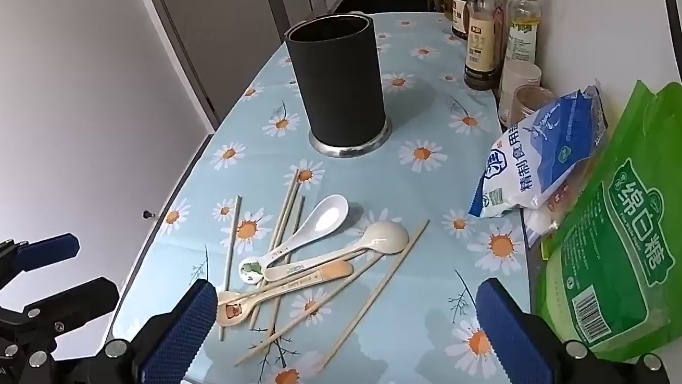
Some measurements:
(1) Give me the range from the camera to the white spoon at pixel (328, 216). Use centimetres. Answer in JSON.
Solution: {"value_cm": 35.2}
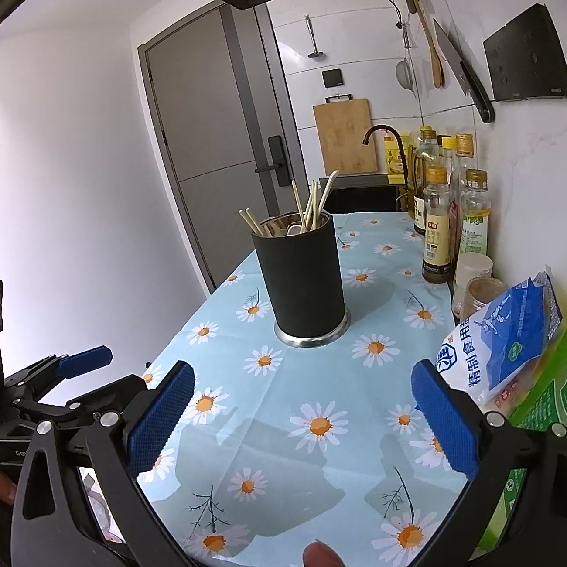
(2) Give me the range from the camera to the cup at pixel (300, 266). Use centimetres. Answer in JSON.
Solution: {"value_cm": 31.8}
